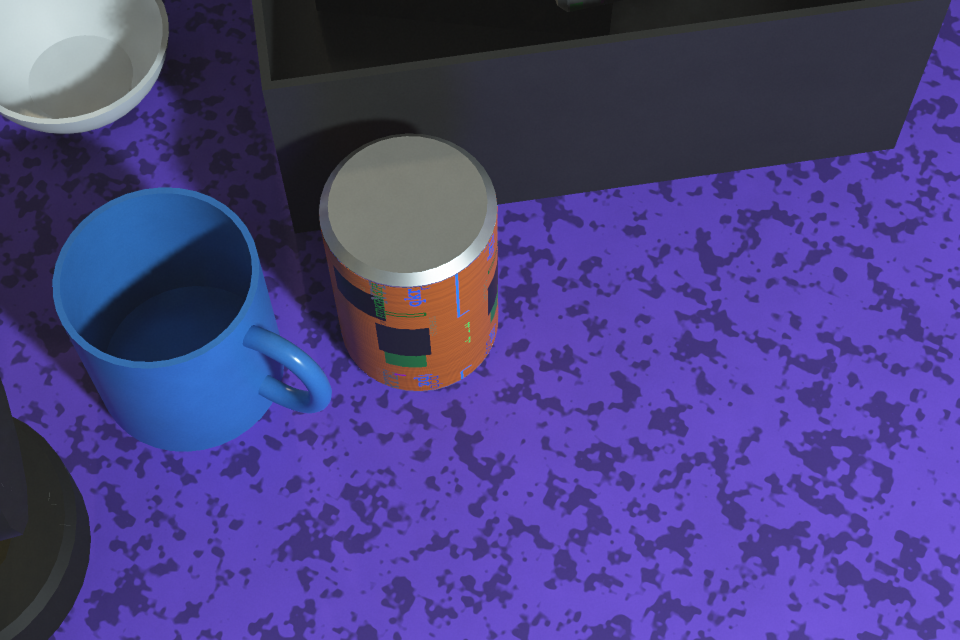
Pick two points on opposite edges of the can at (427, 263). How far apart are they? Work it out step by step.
Actual span ~ 7.2 cm
Edges: (327, 263), (497, 263)
Apparent span = 497 - 327 = 170 px
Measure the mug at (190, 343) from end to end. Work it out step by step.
Actual span ~ 12.2 cm
Edges: (113, 199), (239, 435)
Apparent span = sqrt((239 - 113)**2 + (435 - 199)**2) = 268 px
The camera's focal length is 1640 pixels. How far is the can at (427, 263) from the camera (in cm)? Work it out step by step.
Depth = focal length * actual span / apparent span = 1640 * 7.2 / 170 = 69.5 cm
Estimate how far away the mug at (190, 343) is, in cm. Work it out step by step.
Depth = focal length * actual span / apparent span = 1640 * 12.2 / 268 = 74.7 cm
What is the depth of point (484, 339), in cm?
74.2
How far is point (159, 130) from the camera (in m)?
0.82
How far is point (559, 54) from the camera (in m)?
0.70
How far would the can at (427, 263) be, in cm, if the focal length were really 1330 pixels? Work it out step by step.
Depth = focal length * actual span / apparent span = 1330 * 7.2 / 170 = 56.3 cm
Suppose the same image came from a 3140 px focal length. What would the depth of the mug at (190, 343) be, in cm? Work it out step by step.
Depth = focal length * actual span / apparent span = 3140 * 12.2 / 268 = 142.9 cm
